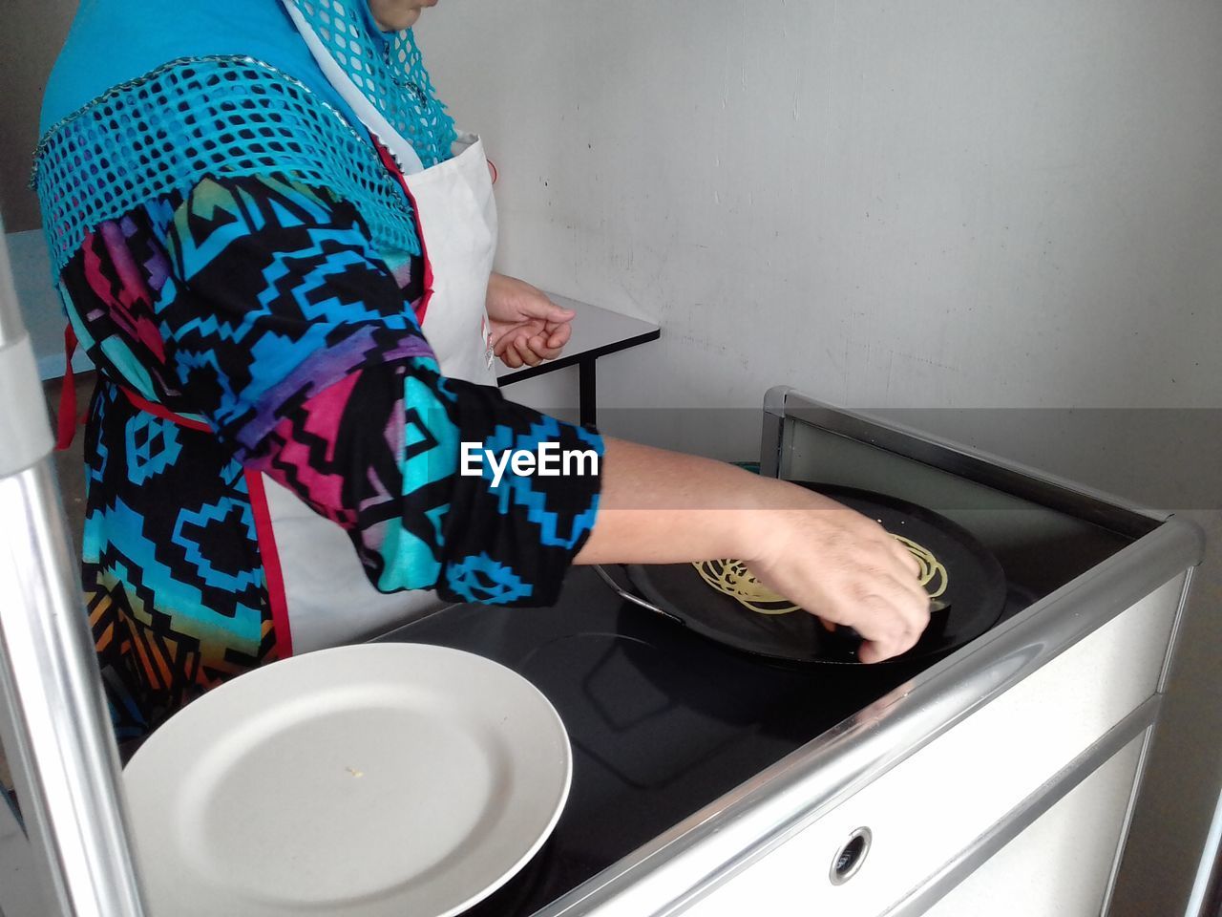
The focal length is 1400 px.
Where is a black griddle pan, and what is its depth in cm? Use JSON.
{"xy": [803, 628], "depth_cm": 106.5}
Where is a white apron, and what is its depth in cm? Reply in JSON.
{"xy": [461, 351], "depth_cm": 125.0}
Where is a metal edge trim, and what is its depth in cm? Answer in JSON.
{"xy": [979, 467], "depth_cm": 129.1}
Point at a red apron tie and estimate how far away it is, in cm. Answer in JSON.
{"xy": [68, 395], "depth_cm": 108.1}
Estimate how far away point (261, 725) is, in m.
0.944
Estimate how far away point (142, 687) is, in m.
1.155
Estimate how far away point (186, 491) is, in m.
1.088
